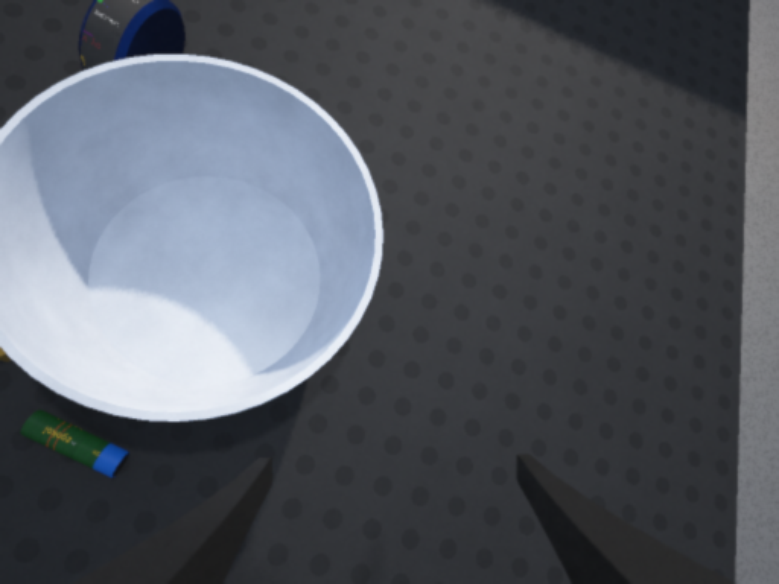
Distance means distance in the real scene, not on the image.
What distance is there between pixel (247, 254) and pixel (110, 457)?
approx. 172 mm

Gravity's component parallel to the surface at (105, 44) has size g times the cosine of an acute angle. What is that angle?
approx. 47°

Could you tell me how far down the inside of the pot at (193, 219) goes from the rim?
approx. 109 mm

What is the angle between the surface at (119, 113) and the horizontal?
approx. 83°

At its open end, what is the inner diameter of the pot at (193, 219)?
approx. 217 mm

